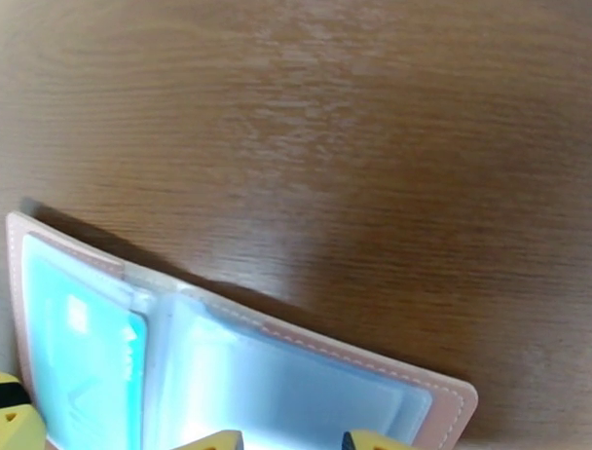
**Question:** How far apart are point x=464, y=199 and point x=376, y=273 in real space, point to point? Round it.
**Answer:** 3 cm

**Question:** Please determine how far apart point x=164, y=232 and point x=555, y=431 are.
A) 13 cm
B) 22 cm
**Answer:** A

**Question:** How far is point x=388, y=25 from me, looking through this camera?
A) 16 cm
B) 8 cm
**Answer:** B

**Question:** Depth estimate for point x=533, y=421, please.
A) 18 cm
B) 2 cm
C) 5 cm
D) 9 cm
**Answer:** D

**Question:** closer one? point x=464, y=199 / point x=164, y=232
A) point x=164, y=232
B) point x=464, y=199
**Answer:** B

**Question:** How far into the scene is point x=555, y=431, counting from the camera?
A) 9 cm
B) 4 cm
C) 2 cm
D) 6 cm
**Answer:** A

